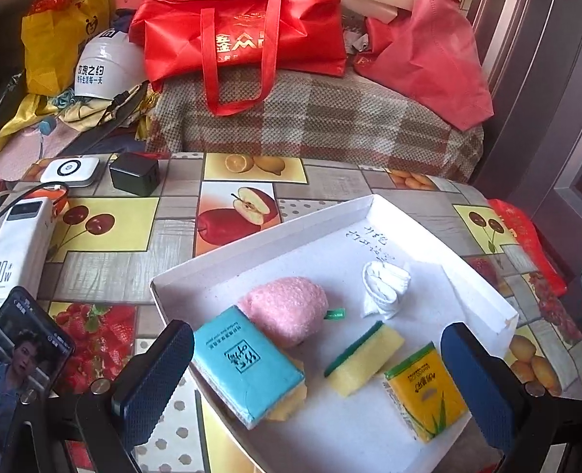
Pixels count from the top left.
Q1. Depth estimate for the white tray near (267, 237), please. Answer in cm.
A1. 30.3

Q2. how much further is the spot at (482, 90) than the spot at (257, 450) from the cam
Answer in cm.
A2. 30.5

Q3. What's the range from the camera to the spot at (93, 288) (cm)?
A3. 25.3

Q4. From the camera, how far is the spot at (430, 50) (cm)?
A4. 46.8

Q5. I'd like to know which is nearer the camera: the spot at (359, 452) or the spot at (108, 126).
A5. spot at (359, 452)

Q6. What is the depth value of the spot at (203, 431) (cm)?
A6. 18.5

